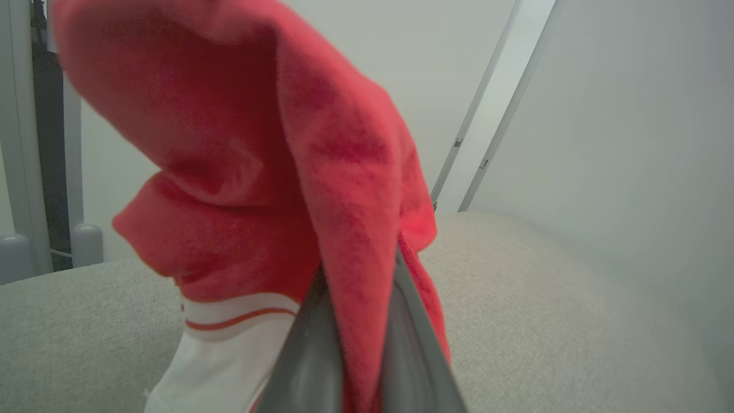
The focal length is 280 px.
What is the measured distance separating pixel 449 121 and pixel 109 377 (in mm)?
962

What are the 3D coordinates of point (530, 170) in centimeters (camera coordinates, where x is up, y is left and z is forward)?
(9.4, -45.5, 76.4)

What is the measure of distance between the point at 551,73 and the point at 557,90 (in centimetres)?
4.9

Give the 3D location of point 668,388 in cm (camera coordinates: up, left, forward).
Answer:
(-21.4, -35.3, 29.7)

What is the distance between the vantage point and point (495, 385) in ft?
0.76

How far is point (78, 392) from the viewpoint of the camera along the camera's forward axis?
0.485ft

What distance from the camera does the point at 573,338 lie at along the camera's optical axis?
325 millimetres

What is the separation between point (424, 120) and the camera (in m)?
0.85

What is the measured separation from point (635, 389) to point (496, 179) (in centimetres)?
62.8

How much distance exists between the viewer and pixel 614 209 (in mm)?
628

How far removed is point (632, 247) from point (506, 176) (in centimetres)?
33.2

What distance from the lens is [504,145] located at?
2.668 feet

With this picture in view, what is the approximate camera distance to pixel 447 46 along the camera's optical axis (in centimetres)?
76.6

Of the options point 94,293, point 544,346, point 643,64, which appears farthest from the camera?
point 643,64

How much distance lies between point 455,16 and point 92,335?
91.5 centimetres

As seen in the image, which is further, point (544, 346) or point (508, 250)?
point (508, 250)

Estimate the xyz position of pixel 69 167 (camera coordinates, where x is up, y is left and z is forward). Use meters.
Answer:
(0.052, 0.415, 0.376)

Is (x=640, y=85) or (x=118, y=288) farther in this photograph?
(x=640, y=85)

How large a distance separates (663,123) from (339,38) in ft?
2.29

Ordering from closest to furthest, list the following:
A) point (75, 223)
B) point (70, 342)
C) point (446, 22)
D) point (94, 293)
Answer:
point (70, 342) < point (94, 293) < point (75, 223) < point (446, 22)

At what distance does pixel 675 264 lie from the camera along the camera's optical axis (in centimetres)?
55.7

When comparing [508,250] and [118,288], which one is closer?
[118,288]

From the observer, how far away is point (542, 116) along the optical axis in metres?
0.74
